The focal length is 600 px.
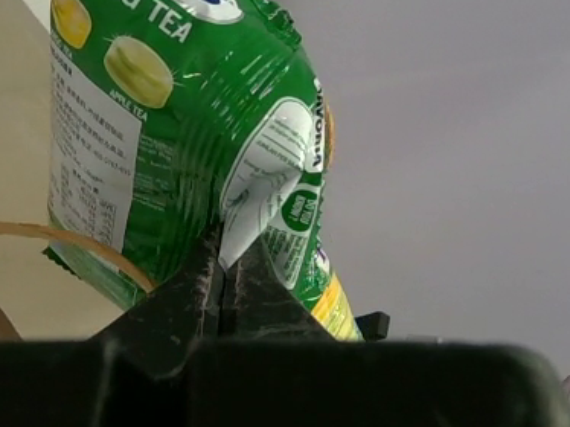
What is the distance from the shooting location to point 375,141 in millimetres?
824

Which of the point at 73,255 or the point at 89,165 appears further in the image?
the point at 73,255

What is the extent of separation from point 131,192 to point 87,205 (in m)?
0.016

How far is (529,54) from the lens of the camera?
0.725 meters

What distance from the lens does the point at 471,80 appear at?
76.0cm

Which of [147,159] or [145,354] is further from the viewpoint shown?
[147,159]

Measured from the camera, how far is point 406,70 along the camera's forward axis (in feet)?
2.621

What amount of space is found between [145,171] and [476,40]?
70.7cm

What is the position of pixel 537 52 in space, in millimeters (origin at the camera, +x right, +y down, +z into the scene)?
(304, -194, 722)

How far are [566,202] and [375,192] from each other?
235mm

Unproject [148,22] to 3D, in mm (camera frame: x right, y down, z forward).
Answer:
(-28, -40, 121)

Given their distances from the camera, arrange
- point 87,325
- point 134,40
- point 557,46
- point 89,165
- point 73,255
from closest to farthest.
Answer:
1. point 134,40
2. point 89,165
3. point 73,255
4. point 87,325
5. point 557,46

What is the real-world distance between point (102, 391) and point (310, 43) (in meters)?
0.869

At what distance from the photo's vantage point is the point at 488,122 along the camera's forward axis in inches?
29.59

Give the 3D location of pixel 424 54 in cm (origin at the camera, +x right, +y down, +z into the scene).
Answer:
(18.4, -21.1, 78.7)

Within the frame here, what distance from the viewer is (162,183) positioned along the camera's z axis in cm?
13.8

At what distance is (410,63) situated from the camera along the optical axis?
79.6 cm

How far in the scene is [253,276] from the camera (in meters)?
0.108

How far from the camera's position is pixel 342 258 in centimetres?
85.4

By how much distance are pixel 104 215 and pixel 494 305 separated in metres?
0.689

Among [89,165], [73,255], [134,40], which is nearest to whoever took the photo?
[134,40]

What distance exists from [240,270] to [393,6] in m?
0.767

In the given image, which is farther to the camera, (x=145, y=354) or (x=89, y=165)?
(x=89, y=165)
